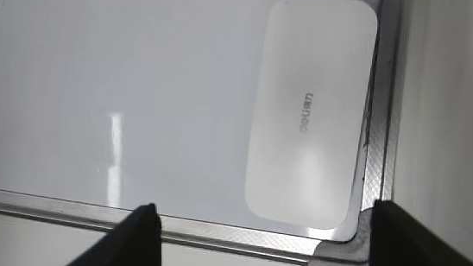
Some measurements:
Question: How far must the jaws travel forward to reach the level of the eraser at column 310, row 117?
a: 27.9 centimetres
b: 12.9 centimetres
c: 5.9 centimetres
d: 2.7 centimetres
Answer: b

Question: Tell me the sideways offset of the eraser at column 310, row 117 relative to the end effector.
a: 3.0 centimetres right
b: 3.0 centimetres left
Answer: a

